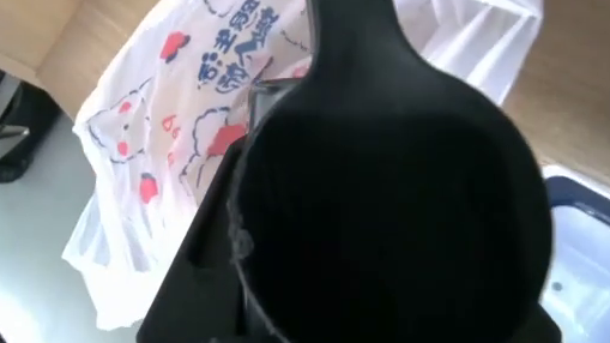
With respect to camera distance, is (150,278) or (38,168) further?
(38,168)

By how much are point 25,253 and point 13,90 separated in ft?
2.090

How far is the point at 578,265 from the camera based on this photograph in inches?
8.21

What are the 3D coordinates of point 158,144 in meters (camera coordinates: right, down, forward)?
(-0.130, -0.024, 0.341)

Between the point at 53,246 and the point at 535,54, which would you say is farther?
the point at 53,246

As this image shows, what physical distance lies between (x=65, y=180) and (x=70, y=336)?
588 mm

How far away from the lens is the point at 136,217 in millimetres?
305

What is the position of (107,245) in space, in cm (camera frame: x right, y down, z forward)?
(-13.5, 5.0, 26.1)

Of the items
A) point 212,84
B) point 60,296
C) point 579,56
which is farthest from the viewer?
point 60,296

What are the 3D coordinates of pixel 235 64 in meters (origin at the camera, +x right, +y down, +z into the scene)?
(-0.066, -0.103, 0.369)

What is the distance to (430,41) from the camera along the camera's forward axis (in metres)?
0.318

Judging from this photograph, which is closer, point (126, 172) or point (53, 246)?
point (126, 172)

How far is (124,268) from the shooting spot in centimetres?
24.3

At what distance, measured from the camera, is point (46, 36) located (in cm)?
53.6

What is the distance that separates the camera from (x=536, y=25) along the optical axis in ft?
0.796

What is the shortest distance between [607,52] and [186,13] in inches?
11.99

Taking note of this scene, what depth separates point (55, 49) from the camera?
545mm

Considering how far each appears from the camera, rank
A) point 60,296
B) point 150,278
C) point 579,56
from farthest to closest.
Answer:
point 60,296
point 579,56
point 150,278

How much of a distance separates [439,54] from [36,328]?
1613mm

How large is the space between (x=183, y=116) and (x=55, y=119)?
158.6 cm

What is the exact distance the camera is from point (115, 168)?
11.72 inches

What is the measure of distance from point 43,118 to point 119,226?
5.360 feet

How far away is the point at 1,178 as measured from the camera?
61.02 inches
